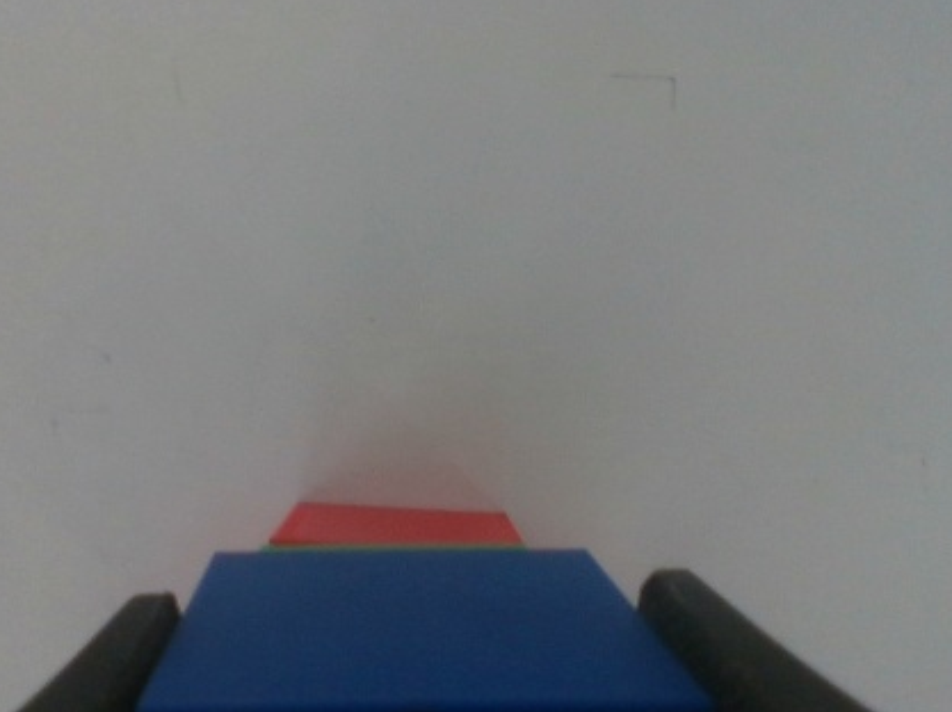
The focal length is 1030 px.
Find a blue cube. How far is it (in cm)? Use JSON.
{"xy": [407, 678], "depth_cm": 10.6}
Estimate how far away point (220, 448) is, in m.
0.240
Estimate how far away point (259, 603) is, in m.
0.127
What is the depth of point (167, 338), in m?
0.240
